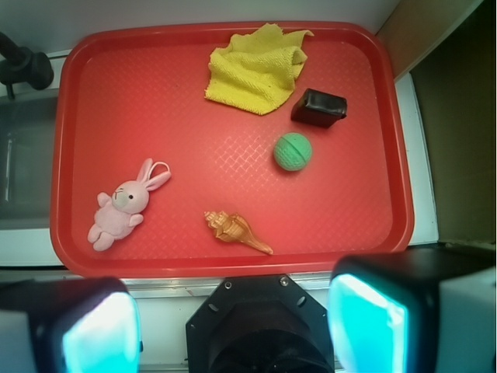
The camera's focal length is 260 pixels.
- the yellow cloth at (x=256, y=71) to the teal ball at (x=293, y=151) straight line: 11 cm
- width (the yellow cloth): 11 cm
- camera depth of the bunny: 26 cm
- width (the black block): 4 cm
- object length the black block: 6 cm
- width (the teal ball): 4 cm
- 3D dist the red tray at (x=78, y=93) to the bunny at (x=123, y=206): 16 cm
